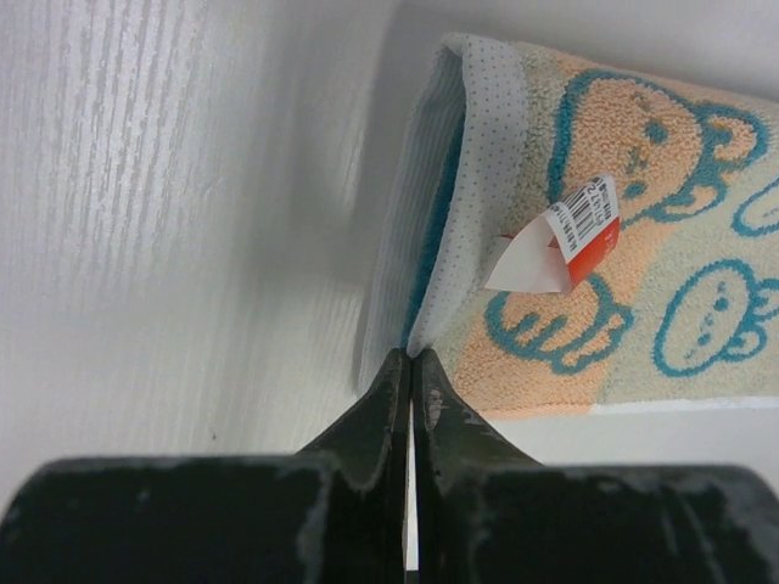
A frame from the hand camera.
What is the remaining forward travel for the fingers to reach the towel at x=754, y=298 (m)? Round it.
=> 0.05
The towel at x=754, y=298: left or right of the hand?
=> right
